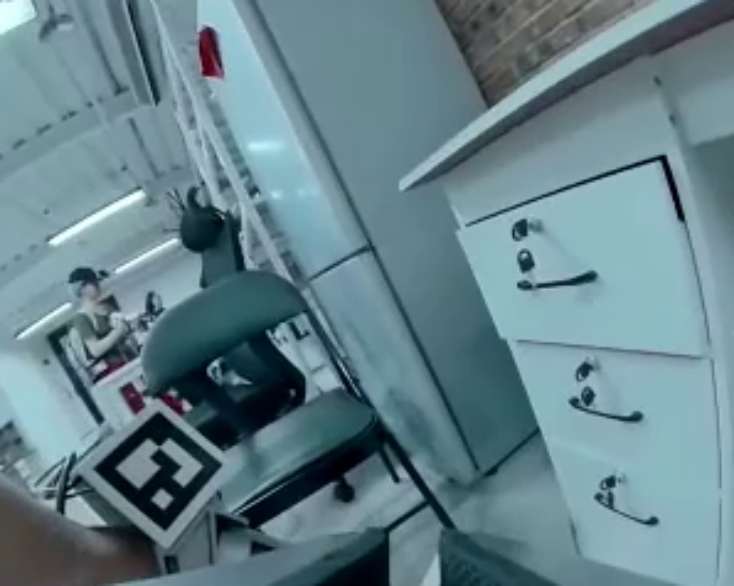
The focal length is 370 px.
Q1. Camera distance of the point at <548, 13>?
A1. I'd estimate 73.6 centimeters.

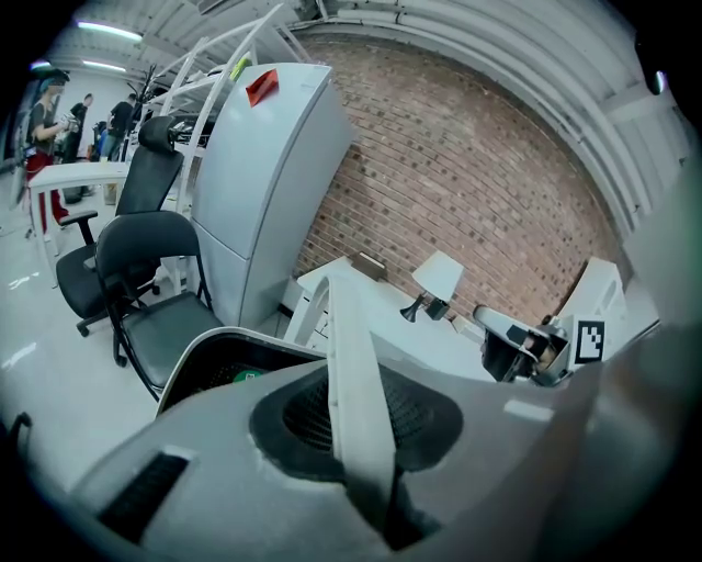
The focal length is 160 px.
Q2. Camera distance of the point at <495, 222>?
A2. I'd estimate 87.4 centimeters.

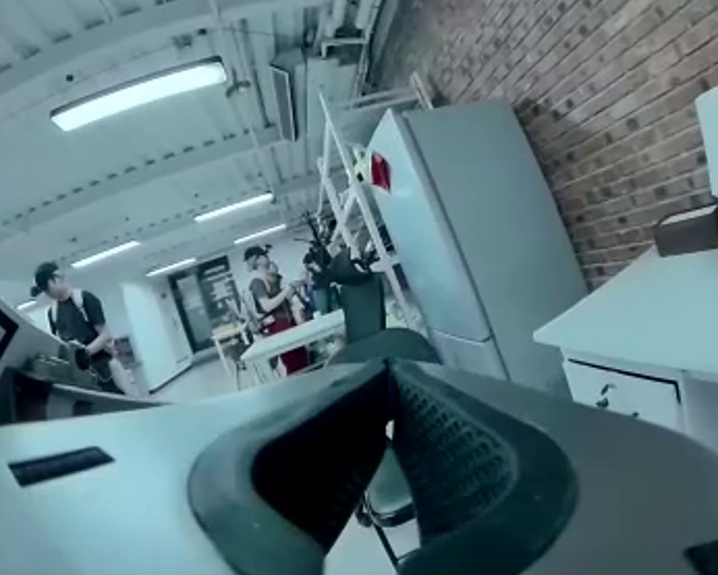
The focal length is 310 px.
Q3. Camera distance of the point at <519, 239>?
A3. I'd estimate 103.9 centimeters.

